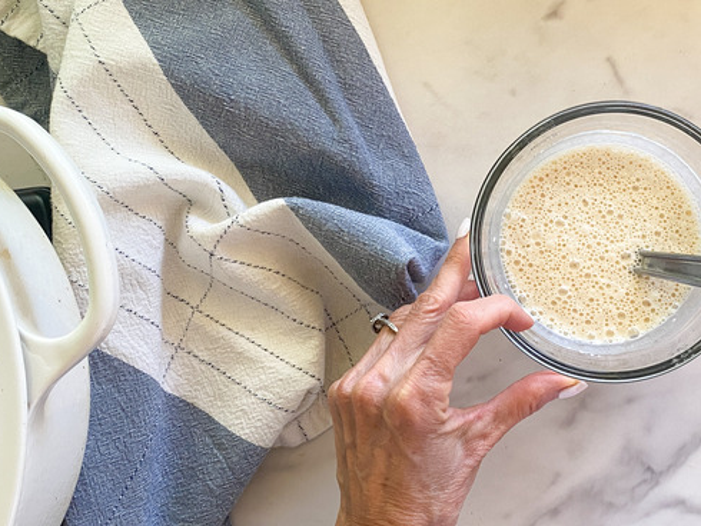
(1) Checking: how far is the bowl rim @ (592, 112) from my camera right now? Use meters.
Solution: Its depth is about 0.492 meters.
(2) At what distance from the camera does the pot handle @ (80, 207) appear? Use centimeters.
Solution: 39.0 centimeters from the camera.
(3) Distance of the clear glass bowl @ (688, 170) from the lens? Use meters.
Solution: 0.514 meters, roughly.
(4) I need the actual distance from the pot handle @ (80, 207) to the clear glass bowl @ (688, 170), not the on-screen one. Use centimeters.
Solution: My estimate is 29.5 centimeters.
